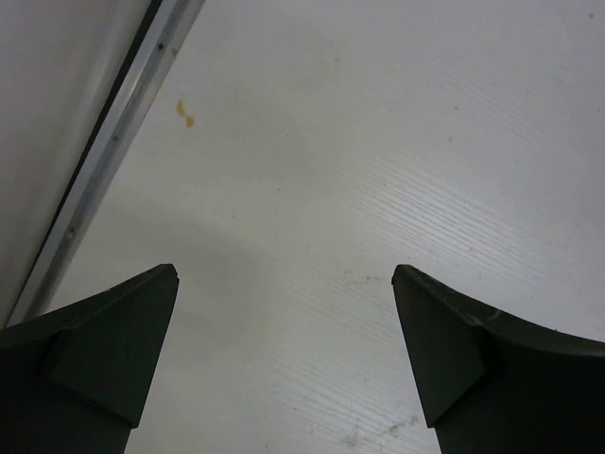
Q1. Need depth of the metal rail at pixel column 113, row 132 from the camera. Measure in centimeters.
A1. It's 26.3 cm away.

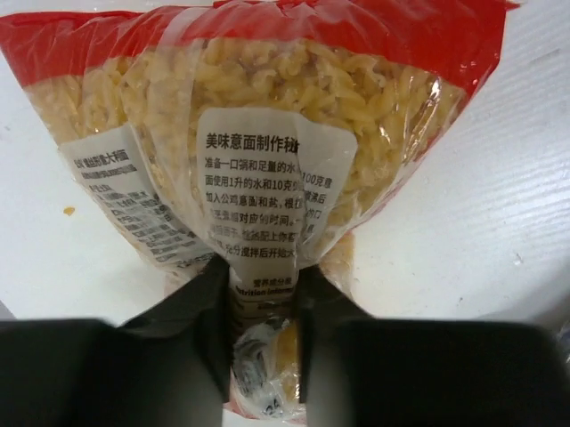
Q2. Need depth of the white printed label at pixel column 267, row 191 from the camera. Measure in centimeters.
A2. It's 9.0 cm away.

